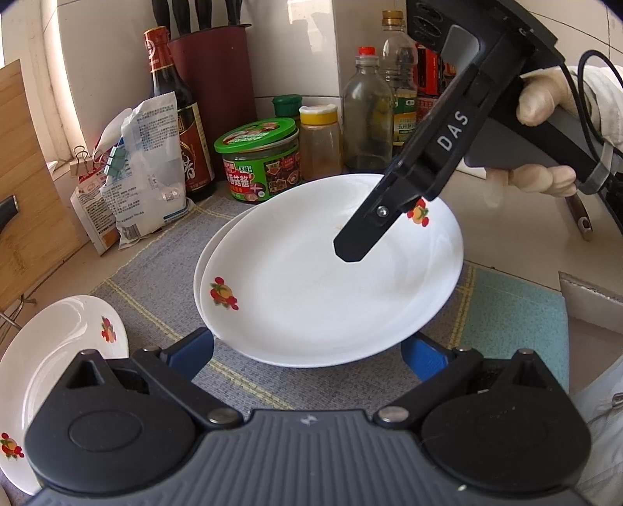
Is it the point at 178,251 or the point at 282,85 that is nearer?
the point at 178,251

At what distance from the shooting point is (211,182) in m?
0.37

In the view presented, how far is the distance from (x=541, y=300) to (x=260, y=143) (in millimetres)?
319

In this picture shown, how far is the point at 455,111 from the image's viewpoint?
9.6 centimetres

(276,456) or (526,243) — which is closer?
(276,456)

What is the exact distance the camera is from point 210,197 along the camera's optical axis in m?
0.36

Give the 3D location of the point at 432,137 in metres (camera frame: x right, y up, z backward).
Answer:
(0.048, 0.048, -0.098)

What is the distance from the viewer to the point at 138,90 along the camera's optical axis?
32.2cm

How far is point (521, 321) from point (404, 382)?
11.4cm

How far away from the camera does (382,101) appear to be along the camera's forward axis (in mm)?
313

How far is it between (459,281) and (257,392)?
0.585 ft

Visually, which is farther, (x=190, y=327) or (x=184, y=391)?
(x=190, y=327)

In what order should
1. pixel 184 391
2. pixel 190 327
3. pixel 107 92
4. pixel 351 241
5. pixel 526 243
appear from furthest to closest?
pixel 107 92 > pixel 526 243 > pixel 190 327 > pixel 351 241 > pixel 184 391

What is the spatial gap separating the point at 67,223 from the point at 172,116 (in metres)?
0.17

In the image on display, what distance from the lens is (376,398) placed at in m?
0.16

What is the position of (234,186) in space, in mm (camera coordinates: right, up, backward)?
(-91, 92, -342)

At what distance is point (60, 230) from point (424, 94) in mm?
548

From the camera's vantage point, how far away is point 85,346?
0.622 ft

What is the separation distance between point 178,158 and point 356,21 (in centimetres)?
30.7

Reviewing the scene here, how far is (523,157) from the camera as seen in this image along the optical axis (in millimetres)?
138

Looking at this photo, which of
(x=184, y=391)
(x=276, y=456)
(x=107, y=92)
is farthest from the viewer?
(x=107, y=92)

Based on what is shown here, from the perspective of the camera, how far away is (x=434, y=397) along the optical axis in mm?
64

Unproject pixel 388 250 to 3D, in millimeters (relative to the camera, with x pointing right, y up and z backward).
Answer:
(55, 8, -195)
